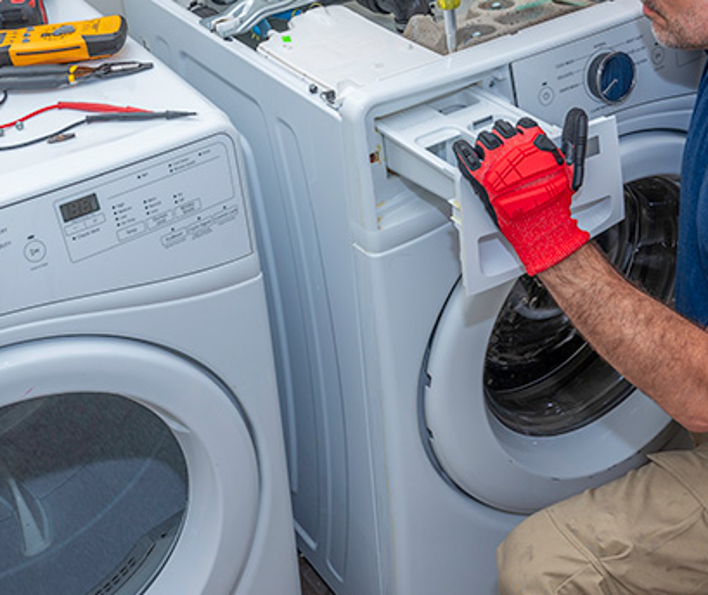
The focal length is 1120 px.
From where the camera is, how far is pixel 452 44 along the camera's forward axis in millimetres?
1256

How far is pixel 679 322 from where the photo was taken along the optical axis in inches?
43.6

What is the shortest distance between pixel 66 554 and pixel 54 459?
12cm

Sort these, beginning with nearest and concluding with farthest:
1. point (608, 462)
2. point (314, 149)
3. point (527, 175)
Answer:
point (527, 175) → point (314, 149) → point (608, 462)

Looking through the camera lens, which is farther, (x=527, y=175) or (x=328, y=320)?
(x=328, y=320)

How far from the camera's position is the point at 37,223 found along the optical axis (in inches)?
40.6

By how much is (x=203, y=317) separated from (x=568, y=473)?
24.4 inches

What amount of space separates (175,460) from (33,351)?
0.97 feet

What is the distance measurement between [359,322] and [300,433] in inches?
14.4

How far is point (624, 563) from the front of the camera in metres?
1.26

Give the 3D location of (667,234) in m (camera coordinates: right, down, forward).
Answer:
(0.44, -0.09, 1.58)

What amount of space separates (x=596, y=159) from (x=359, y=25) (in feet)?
1.19

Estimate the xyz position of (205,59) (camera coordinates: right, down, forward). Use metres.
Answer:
(-0.19, -0.30, 1.40)

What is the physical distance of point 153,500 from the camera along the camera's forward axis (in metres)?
1.33

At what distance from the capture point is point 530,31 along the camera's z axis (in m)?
1.28

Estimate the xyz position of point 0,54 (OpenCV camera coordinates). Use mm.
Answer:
(-394, -272, 1235)

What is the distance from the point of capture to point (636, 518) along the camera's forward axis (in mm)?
1270

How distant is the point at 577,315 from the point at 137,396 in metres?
0.45

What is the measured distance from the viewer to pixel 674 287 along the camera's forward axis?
5.17 feet

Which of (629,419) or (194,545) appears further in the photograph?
(629,419)

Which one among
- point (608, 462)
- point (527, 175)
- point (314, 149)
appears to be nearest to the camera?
point (527, 175)

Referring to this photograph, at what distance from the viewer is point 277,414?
4.24ft
